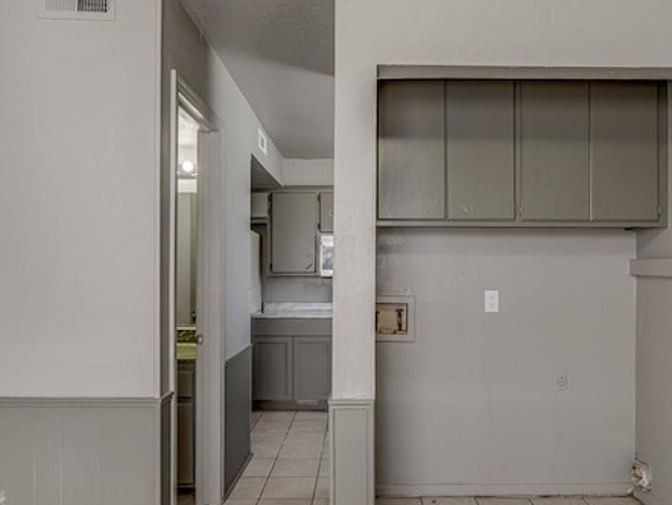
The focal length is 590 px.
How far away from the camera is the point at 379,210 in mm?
3060

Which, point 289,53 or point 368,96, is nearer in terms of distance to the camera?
point 368,96

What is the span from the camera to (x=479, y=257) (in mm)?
3358

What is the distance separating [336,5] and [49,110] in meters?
1.19

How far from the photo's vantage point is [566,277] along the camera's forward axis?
3327 mm

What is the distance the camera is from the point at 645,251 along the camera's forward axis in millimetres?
3200

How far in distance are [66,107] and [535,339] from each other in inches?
104

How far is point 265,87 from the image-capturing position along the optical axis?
3.82 meters

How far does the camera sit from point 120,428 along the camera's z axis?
2.28 metres

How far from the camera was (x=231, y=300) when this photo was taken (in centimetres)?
364

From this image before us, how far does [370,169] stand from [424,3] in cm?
67

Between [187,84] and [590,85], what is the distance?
1.99 metres

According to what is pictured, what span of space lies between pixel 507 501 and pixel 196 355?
6.36ft

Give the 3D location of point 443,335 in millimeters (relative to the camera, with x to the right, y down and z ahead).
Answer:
(621, 480, 3357)

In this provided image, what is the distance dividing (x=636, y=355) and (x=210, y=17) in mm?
2882

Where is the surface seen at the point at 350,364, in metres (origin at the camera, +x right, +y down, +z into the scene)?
(0.06, 0.44, 2.29)

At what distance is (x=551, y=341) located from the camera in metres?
3.32

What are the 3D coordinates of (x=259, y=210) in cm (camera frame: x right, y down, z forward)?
(-77, -42, 603)

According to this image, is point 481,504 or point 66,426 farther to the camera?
point 481,504

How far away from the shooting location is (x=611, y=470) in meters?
3.27

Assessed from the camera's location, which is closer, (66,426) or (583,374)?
(66,426)
